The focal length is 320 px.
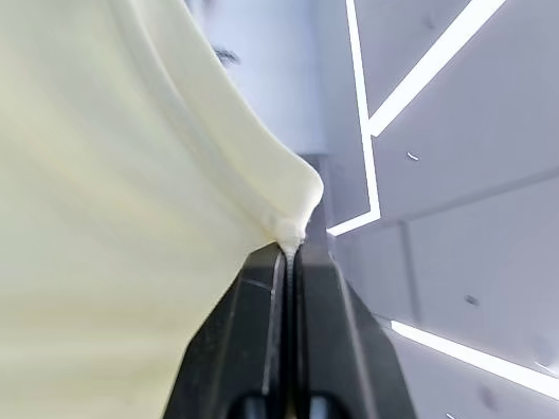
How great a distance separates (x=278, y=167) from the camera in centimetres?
10.0

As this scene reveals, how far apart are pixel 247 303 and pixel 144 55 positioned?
0.09 m

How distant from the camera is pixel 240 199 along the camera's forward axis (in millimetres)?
102

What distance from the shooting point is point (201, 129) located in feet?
0.35

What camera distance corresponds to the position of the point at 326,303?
0.209ft

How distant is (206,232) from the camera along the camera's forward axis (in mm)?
109

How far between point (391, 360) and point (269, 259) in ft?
0.12

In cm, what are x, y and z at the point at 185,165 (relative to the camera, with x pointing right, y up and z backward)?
(-3.1, 1.4, -10.9)

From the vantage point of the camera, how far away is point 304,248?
0.270 ft

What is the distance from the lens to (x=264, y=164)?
0.331 ft

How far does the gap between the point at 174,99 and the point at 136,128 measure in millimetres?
17

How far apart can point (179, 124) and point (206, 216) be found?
31mm

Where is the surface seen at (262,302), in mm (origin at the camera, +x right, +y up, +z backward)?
(-4, -19, -66)

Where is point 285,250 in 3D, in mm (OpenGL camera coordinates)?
(2, -11, -85)

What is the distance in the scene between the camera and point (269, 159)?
0.331 feet

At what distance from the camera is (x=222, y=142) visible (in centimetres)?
10.4
